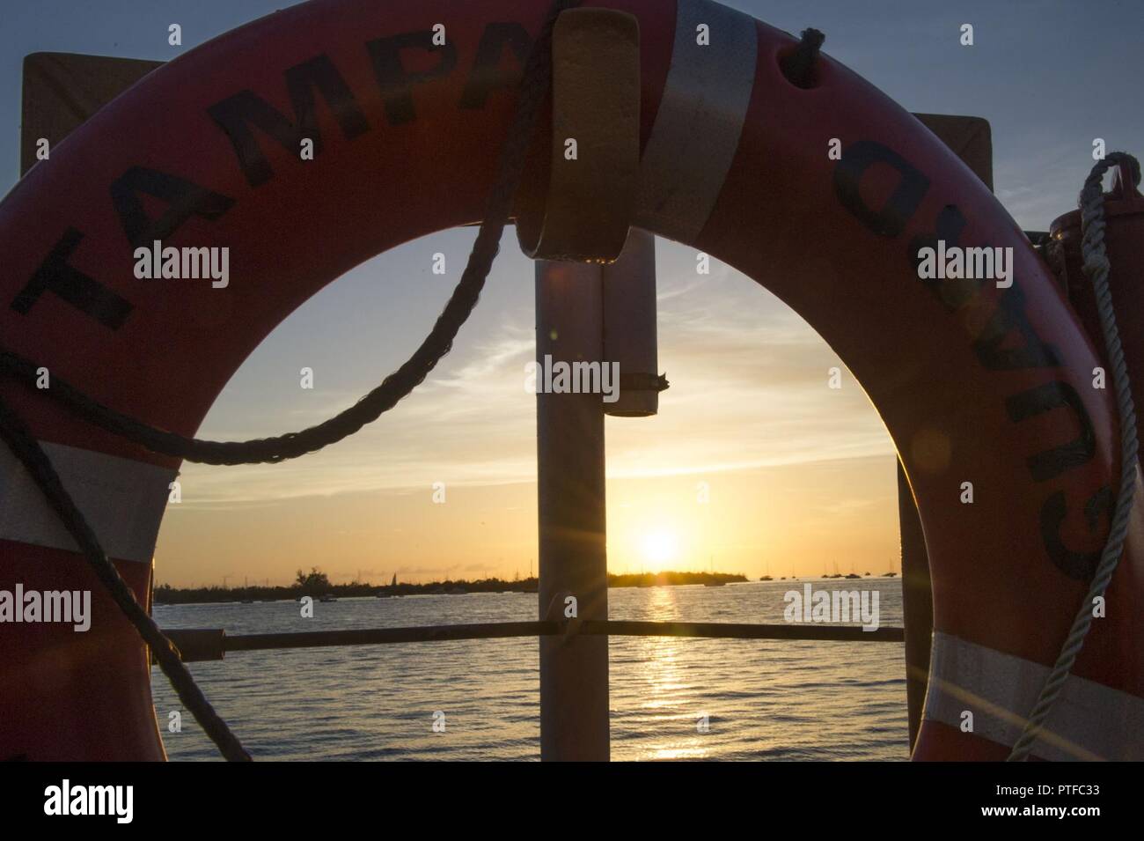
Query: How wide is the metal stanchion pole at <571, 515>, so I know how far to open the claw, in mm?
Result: ~48 millimetres
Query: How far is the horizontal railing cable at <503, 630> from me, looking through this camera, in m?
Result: ~1.054 metres
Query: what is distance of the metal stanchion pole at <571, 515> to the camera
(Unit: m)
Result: ~1.130 metres
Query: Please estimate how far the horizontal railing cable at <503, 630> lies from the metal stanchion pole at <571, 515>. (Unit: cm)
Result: ~11.9 centimetres
